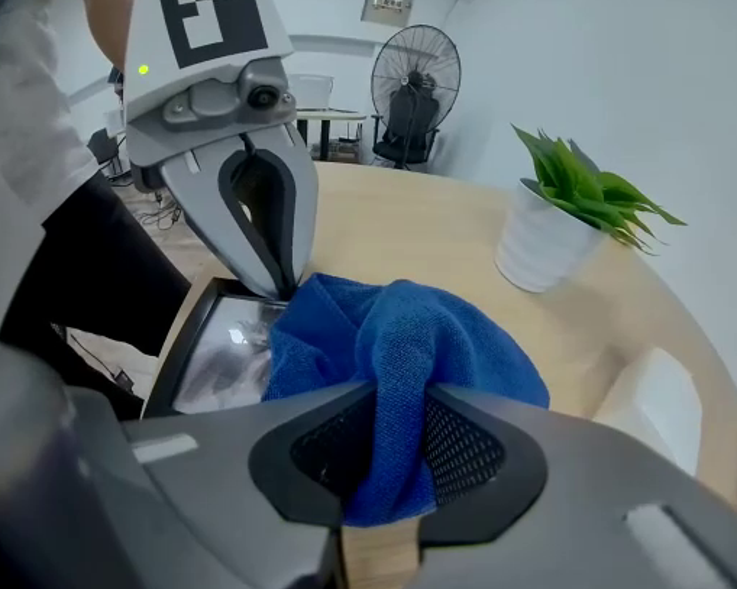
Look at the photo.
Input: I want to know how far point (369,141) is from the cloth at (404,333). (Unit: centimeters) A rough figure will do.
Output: About 240 centimeters.
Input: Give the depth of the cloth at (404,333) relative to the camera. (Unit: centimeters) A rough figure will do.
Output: About 10 centimeters from the camera.
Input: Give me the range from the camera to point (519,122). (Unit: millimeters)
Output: About 796 millimeters.
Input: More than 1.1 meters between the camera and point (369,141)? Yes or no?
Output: Yes.
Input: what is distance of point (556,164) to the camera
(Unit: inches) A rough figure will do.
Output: That's 5 inches.
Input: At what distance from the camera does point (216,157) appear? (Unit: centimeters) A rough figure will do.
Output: Maybe 10 centimeters.
